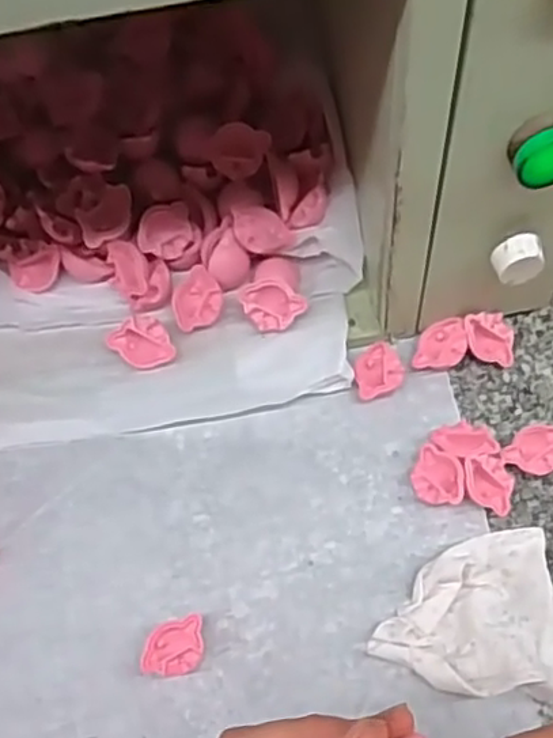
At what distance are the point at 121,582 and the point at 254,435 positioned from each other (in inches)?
4.47

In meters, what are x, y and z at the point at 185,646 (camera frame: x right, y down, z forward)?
(-0.048, 0.144, 0.383)

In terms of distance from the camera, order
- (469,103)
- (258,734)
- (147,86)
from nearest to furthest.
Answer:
(258,734) → (469,103) → (147,86)

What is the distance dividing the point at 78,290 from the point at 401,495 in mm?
229

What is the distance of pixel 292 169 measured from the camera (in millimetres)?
478

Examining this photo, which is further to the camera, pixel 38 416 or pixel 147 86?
pixel 147 86

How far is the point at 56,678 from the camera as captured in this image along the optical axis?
388mm

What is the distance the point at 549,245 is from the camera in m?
0.43

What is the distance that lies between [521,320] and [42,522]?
0.31m

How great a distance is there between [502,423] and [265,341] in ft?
0.48

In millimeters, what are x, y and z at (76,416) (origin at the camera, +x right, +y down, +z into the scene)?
(-114, 31, 458)

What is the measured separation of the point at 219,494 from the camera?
17.22 inches

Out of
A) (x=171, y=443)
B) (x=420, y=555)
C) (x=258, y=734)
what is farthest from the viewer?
(x=171, y=443)

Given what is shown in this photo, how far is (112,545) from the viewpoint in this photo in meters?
0.42

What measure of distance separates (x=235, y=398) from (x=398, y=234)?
13.2cm

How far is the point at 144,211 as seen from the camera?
0.48 m

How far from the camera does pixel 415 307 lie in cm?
45.6

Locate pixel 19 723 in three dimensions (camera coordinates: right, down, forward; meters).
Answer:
(-0.134, 0.184, 0.378)

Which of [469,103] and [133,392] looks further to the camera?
[133,392]

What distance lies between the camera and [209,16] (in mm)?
510

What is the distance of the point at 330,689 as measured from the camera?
37.8 cm

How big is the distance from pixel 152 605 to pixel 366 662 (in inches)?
4.72

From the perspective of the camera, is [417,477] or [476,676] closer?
[476,676]
